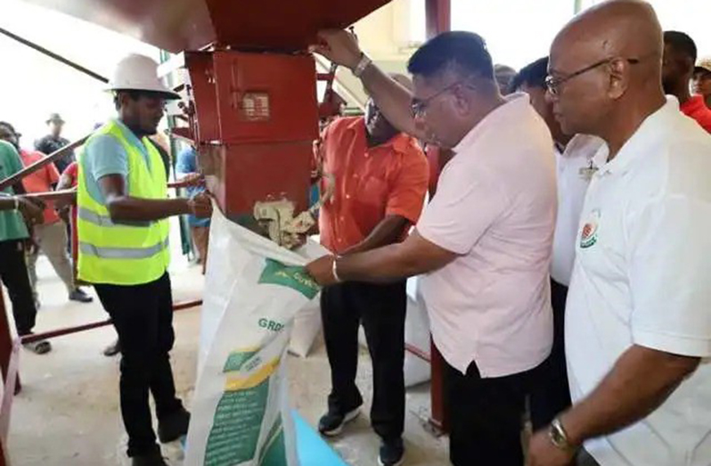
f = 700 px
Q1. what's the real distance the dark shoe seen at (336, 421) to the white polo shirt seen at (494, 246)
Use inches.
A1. 54.5 in.

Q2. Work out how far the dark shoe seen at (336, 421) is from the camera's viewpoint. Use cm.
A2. 300.4 cm.

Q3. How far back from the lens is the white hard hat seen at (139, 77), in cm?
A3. 243.8 cm.

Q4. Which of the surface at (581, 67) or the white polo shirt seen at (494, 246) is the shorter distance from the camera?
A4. The surface at (581, 67).

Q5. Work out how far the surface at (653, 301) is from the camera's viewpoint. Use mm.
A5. 1466 mm.

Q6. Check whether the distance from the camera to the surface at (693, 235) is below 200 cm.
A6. Yes.

